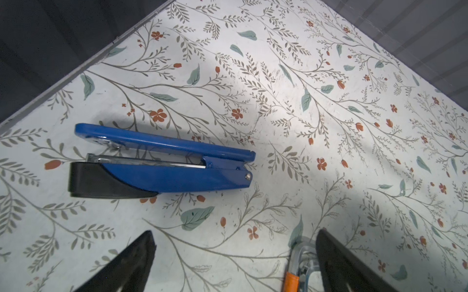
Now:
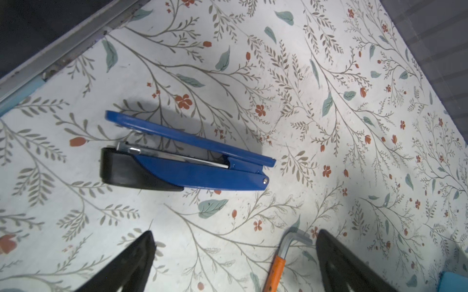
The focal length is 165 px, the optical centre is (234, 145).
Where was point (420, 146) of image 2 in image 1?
[421, 126]
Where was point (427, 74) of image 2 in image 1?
[404, 61]
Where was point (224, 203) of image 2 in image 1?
[209, 211]
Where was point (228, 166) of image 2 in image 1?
[205, 166]
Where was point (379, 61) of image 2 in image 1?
[349, 56]
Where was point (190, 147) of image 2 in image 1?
[168, 156]
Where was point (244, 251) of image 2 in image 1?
[241, 266]
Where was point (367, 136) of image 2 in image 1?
[358, 124]
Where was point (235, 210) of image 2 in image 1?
[223, 218]
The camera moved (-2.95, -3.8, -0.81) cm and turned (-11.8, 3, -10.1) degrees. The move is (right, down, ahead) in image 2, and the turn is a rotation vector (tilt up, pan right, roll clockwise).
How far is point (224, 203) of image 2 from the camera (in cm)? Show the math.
Same point in image 1: (209, 211)
Lens distortion: small, but non-square pixels can throw off triangulation
Depth by eye ≈ 17.9 cm
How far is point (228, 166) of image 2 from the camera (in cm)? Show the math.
Same point in image 1: (205, 166)
Lens distortion: small
With the camera's turn undone = (205, 166) rotated by (11.8, -3, 10.1) degrees = (196, 126)
Shift in y = 126 - 166 = -40 px
Pixels from centre = 126 - 145 = -19 px
Depth = (focal length · move down - pixels from centre · move ahead) / shift = (165 · (-3.8) - (-19) · (-0.81)) / (-40) = (-627 - 15.39) / (-40) = -642.39 / (-40) = 16.1 cm
